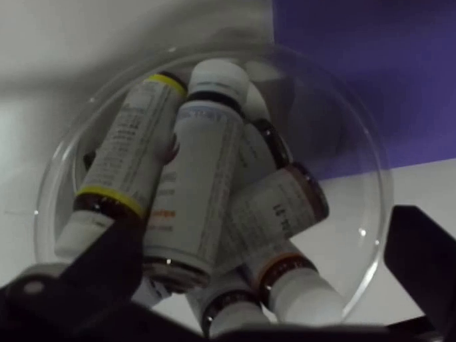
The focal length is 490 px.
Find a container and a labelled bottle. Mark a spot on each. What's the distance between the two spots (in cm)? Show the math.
Container: at (343, 157), depth ≈ 24.0 cm
Labelled bottle: at (193, 191), depth ≈ 15.6 cm
Gap across the image ≈ 7.9 cm
Depth gap = 24.0 - 15.6 = 8.4 cm
Distance = √(gap across the image² + depth gap²) = √(7.9² + 8.4²) = 11.5 cm
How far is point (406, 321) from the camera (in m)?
0.277
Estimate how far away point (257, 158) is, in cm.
18.8
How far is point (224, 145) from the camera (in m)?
0.165
